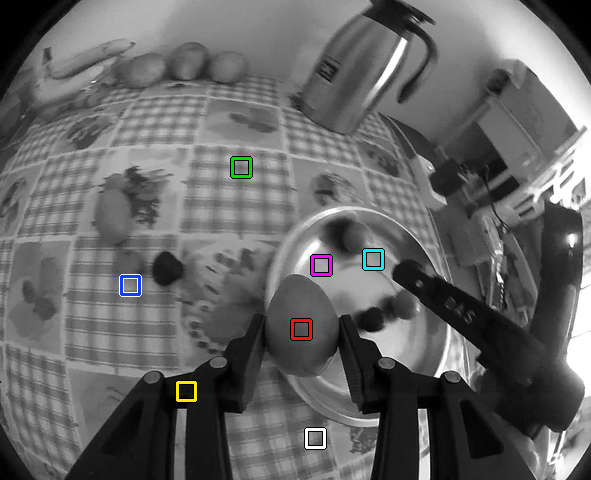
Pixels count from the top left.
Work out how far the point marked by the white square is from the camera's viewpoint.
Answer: 16.3 cm
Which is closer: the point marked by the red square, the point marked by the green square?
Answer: the point marked by the red square
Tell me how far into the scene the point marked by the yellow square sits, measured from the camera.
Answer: 6.3 cm
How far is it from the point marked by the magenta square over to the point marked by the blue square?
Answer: 18.8 cm
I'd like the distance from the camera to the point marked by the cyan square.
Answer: 26.4 cm
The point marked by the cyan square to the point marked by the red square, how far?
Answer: 19.1 cm
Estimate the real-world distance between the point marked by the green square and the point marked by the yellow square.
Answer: 23.9 cm
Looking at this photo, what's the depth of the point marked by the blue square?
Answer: 15.8 cm
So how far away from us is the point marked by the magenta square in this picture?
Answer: 23.4 cm
